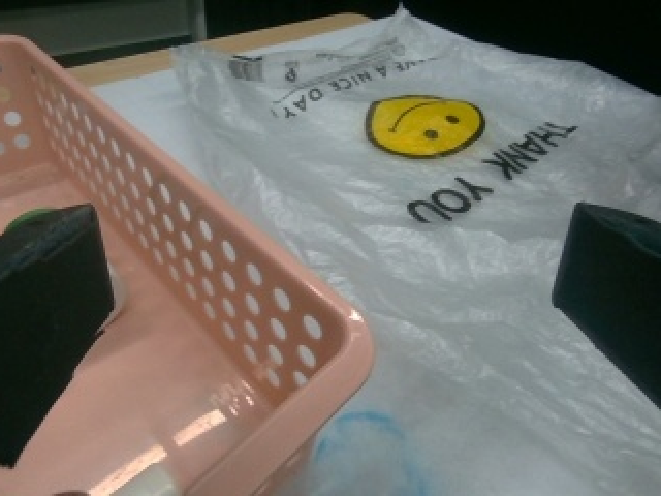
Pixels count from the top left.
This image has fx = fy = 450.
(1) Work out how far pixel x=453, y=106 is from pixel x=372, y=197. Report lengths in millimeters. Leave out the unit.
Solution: 168
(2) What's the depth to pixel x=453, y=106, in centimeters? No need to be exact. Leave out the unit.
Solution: 42
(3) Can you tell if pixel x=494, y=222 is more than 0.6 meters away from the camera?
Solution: no
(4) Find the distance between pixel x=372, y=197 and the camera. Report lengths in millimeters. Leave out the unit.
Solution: 311
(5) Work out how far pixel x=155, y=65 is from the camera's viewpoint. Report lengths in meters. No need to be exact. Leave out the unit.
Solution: 0.45
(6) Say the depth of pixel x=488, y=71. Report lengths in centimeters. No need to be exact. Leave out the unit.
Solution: 48
